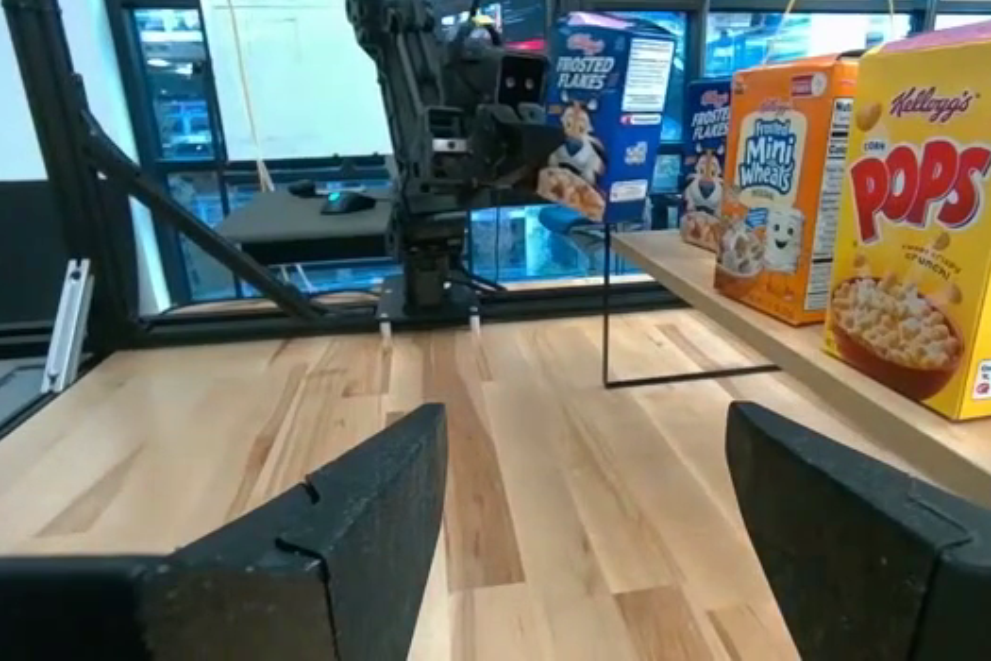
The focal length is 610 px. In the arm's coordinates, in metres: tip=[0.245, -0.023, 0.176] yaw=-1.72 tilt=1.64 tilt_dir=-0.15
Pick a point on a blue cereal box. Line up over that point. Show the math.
Blue cereal box: at (610, 50)
Where the gripper would land: below the image
Gap right in the image ≈ 0.036 m
Gap up in the image ≈ 0.319 m
Image right, in the arm's axes = (cos(yaw), sin(yaw)) = (cos(-1.72), sin(-1.72)) = (-0.149, -0.989)
Image up, in the arm's axes = (-sin(yaw), cos(yaw)) = (0.989, -0.149)
Move = gap right × image right + gap up × image up = 0.036 × (-0.149, -0.989) + 0.319 × (0.989, -0.149) = (0.310, -0.083) m
Target = tip + move = (0.245, -0.023) + (0.310, -0.083) = (0.555, -0.106) m
Distance to move = √(0.310² + (-0.083)²) = 0.321 m
Lined up before moving (within 0.02 m)? 0.321 ≥ 0.02, so no
